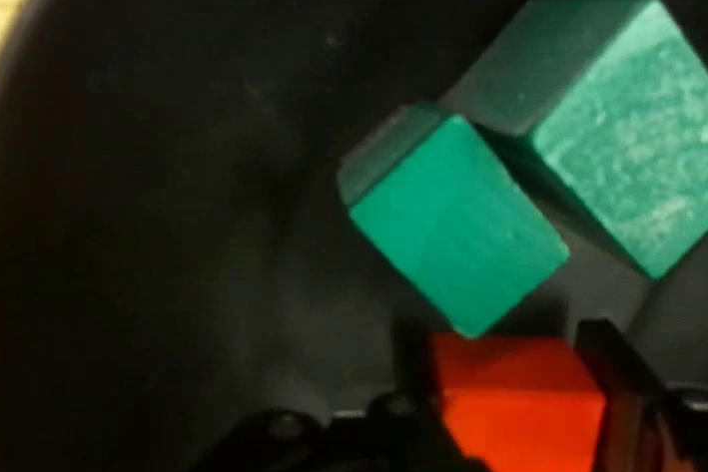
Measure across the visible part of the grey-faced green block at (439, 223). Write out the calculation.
True size: about 2.4 cm
Edge pixels: (392, 264), (504, 168)
Size in the image = sqrt((504 - 392)^2 + (264 - 168)^2) = 148 px
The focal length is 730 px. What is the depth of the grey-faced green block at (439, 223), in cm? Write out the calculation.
Depth = focal length * true size / size in the image = 730 * 2.4 / 148 = 11.8 cm
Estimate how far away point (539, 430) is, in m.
0.143
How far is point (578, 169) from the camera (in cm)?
11.4
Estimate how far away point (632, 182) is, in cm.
11.7
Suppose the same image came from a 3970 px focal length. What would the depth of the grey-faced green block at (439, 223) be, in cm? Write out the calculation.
Depth = focal length * true size / size in the image = 3970 * 2.4 / 148 = 64.4 cm
